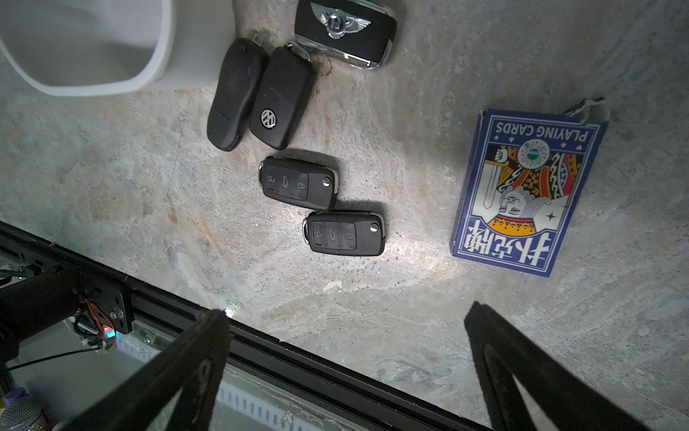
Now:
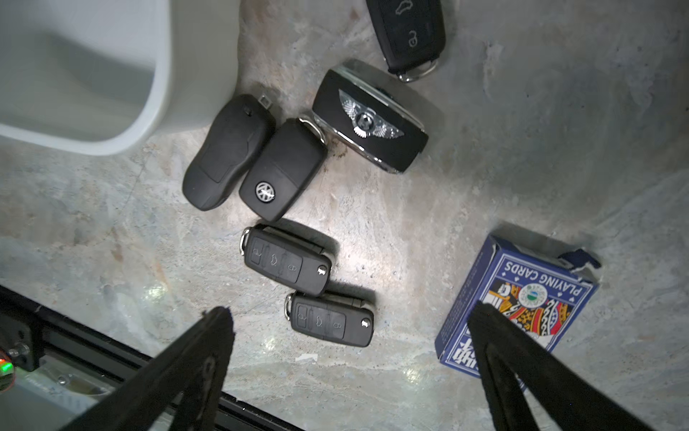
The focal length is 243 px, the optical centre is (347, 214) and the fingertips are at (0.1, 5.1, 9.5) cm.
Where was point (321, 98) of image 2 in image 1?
[299, 17]
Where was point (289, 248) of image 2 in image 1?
[295, 167]
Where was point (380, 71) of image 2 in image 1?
out of view
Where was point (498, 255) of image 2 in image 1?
[487, 119]
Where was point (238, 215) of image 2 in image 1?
[255, 156]
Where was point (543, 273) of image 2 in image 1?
[539, 125]
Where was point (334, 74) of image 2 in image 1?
out of view
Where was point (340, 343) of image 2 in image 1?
[356, 256]
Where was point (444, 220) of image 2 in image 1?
[432, 109]
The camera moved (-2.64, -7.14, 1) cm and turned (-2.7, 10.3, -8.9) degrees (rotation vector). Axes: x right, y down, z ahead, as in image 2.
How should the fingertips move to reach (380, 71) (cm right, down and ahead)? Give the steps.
Same point in image 1: out of view, so can't triangulate
Depth ≈ 14.7 cm
Right of the camera ≈ 2.0 cm
Down from the camera ≈ -8.0 cm
Offset = (right, down, depth) - fingertips = (2.0, -8.0, 14.7) - (0.1, 5.1, 9.5) = (1.9, -13.1, 5.2) cm
Is that point where the fingertips would close? no
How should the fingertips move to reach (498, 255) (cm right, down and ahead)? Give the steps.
Same point in image 1: (487, 119)
Lens distortion: small
With the camera's turn undone = (487, 119) rotated by (2.7, -10.3, 8.9) degrees = (448, 133)
Disparity in y = 133 - 255 = -122 px
Pixels from centre = 133 - 214 = -81 px
Depth = (focal length × move down - pixels from centre × move ahead) / disparity = (243 × (-7.14) - (-81) × 1) / (-122) = (-1735.02 - (-81)) / (-122) = -1654.02 / (-122) = 13.6 cm
Right of the camera = (x - centre x) × depth / focal length = (498 - 347) × 13.6 / 243 = 8.5 cm
Down from the camera = (y - centre y) × depth / focal length = (255 - 214) × 13.6 / 243 = 2.3 cm
Offset = (right, down, depth) - fingertips = (8.5, 2.3, 13.6) - (0.1, 5.1, 9.5) = (8.4, -2.8, 4.1) cm
Is that point where the fingertips would close? no
